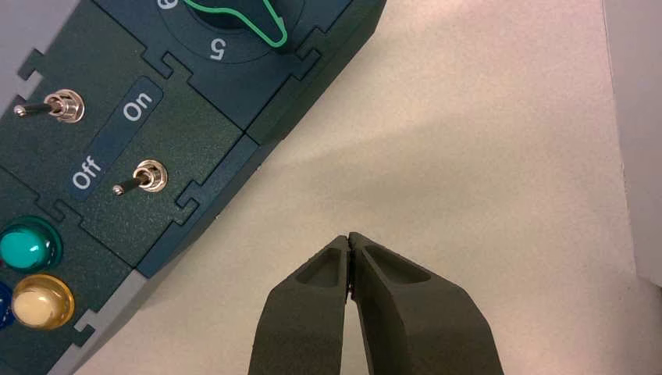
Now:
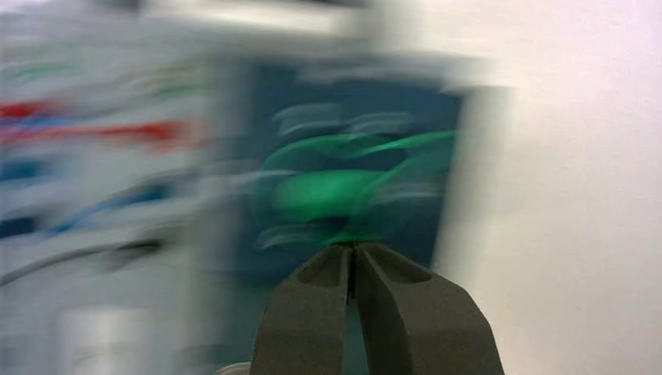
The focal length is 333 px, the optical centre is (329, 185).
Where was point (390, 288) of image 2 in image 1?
on the gripper
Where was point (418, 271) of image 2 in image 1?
on the gripper
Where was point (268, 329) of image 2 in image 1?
on the gripper
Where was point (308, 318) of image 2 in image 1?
on the gripper
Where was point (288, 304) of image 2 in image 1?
on the gripper
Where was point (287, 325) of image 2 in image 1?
on the gripper
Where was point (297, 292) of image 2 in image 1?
on the gripper
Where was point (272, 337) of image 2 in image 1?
on the gripper
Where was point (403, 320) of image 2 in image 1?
on the gripper
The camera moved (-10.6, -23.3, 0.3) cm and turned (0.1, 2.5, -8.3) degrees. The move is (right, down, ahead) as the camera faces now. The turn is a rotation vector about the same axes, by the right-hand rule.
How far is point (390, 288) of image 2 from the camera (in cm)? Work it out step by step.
Same point in image 1: it moves with the camera, so can't triangulate
Estimated depth ≈ 8.5 cm
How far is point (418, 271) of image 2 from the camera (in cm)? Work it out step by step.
Same point in image 1: it moves with the camera, so can't triangulate
Estimated depth ≈ 9.5 cm
